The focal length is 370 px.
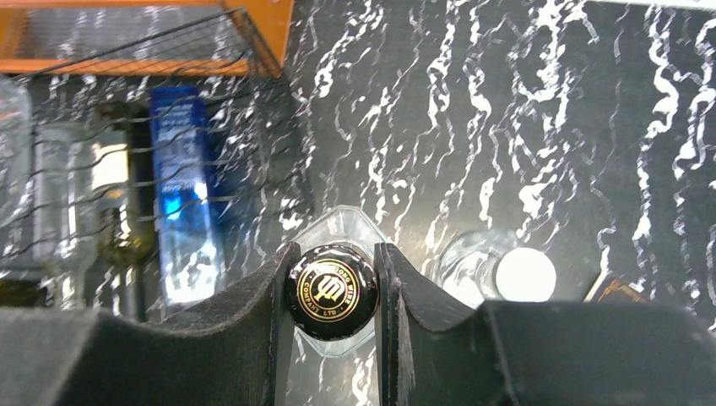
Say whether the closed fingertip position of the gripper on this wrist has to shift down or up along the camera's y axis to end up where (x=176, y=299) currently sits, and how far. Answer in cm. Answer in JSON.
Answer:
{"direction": "down", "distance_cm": 8.5}

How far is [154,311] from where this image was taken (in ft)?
1.532

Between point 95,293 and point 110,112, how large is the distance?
24.8cm

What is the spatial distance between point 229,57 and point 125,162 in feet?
0.720

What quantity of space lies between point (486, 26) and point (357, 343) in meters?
0.454

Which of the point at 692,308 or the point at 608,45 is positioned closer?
the point at 692,308

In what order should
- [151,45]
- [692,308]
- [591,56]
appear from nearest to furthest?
[692,308] → [591,56] → [151,45]

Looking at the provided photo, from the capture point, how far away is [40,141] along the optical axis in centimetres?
43.6

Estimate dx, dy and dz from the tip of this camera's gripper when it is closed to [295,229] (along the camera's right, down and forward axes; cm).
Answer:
(-7.4, 1.2, 33.0)

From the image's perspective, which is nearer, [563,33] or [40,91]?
[563,33]

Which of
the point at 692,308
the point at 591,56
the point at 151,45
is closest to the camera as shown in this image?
the point at 692,308

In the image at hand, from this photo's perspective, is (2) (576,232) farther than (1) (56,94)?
No

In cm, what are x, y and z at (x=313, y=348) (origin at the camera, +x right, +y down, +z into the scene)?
(-5.5, 17.2, 44.5)

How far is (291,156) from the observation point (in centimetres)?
50.3

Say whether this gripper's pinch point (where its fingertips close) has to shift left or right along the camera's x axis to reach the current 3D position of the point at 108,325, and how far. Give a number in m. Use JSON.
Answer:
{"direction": "left", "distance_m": 0.019}

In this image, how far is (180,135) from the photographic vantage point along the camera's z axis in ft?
1.472

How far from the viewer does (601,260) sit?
419 mm

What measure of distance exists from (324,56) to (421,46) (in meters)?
0.139

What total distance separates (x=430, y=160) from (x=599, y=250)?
224 millimetres

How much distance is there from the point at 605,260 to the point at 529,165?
139 mm

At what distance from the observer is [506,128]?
0.468m

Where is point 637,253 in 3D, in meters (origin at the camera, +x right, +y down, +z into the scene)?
(0.319, 0.053, 0.415)

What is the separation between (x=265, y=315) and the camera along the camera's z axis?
9.1 centimetres

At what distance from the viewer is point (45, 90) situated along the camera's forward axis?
588 millimetres

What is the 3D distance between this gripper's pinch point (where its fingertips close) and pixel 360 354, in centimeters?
32.7

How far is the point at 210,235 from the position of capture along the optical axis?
0.425m

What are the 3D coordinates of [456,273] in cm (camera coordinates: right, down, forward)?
(11.5, 7.8, 43.0)
